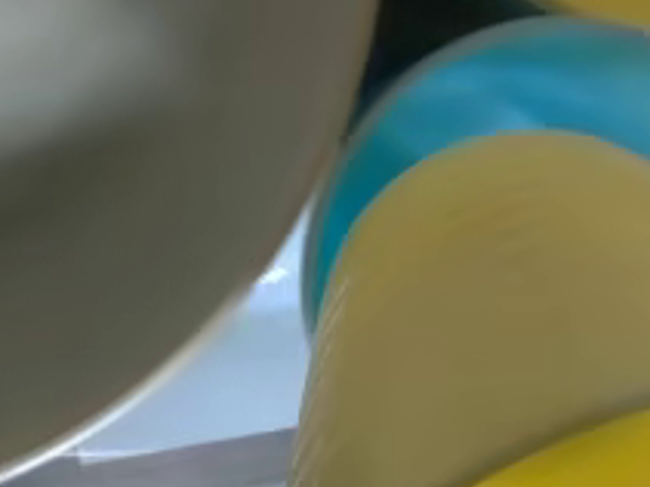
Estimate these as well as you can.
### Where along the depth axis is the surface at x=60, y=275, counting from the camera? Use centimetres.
About 17.2 cm from the camera.

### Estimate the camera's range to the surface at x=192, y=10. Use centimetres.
18.4 cm, roughly.

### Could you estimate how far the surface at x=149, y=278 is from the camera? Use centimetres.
Looks like 16.3 cm.

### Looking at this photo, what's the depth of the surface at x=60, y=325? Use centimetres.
16.3 cm.

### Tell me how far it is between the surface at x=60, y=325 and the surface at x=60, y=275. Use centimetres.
1.2 cm or so.

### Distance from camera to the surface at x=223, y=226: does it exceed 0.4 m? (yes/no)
No.

